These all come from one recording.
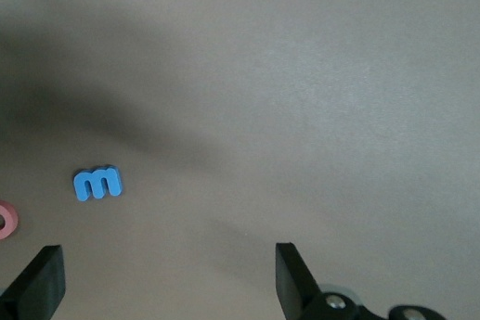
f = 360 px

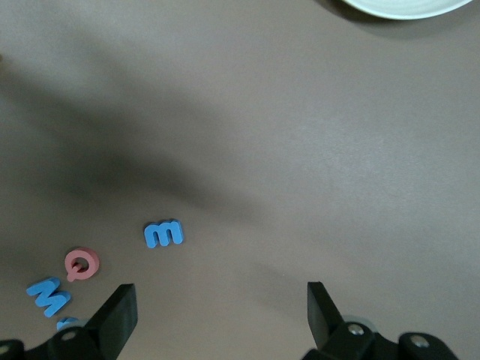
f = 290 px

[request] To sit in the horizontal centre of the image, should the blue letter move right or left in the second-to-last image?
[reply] right
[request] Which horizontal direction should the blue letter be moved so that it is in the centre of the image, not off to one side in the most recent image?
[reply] right
